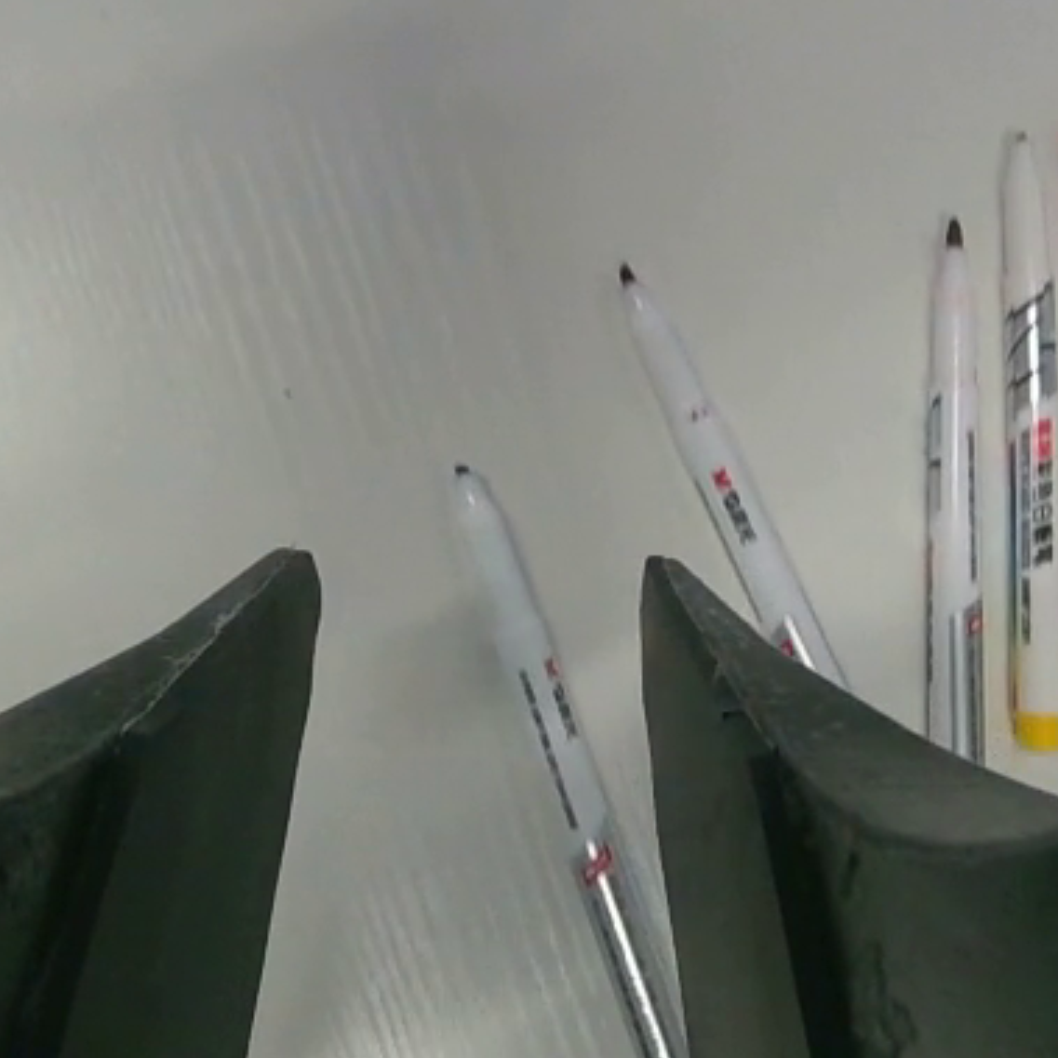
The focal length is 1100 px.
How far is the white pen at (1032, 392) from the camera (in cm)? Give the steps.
True size ≈ 12.8 cm
Endpoints: (1029, 140), (1038, 749)
Size in pixels = √((1038 - 1029)² + (749 - 140)²) = 609 px
Distance from the camera = focal length × true size / size in pixels = 1100 × 12.8 / 609 = 23.1 cm
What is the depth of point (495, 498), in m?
0.209
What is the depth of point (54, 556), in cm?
19.3
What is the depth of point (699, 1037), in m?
0.094
